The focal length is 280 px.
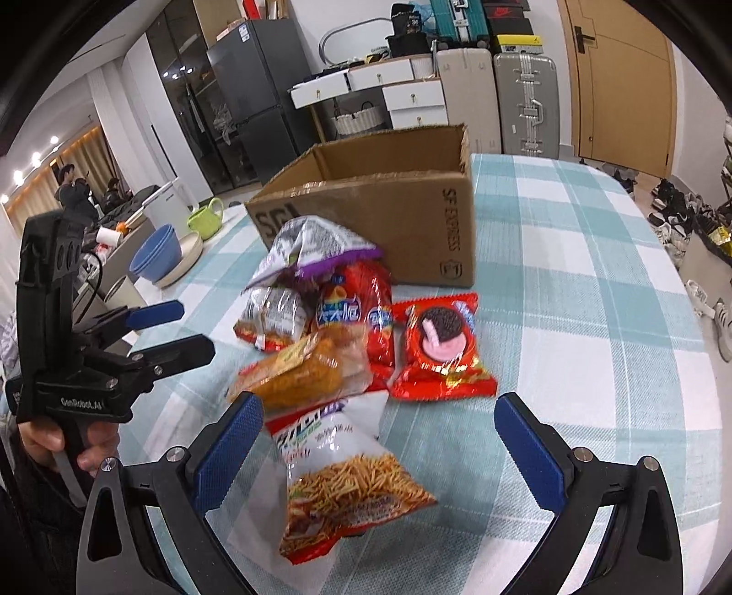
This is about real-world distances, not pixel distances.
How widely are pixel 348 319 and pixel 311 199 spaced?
9.8 cm

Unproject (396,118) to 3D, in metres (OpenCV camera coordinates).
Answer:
(0.103, -1.187, 1.377)

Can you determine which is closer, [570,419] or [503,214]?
[570,419]

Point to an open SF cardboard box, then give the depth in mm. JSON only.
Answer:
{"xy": [394, 206], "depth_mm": 182}

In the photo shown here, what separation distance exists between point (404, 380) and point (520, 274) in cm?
14.4

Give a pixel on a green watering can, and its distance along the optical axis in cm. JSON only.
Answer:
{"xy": [206, 220], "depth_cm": 69.0}

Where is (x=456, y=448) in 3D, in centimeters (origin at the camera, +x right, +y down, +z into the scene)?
(4.4, 7.6, 14.5)

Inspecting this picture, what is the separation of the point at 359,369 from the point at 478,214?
0.24 meters

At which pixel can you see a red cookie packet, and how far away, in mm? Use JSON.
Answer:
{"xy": [439, 353], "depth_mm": 162}

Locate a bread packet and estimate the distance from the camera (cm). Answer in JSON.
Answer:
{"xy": [298, 371], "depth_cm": 14.9}

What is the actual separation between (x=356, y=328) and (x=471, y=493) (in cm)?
12.2

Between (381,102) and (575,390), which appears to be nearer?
(575,390)

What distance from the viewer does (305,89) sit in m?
1.31

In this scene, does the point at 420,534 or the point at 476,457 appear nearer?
the point at 420,534

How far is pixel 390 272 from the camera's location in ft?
0.77

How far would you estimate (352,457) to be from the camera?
0.11 meters

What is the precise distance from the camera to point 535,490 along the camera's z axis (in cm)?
6.5

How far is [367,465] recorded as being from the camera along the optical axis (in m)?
0.10

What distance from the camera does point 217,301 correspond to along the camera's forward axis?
1.026ft

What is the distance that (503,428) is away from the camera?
96 mm

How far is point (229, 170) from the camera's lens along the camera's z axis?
2.15 meters
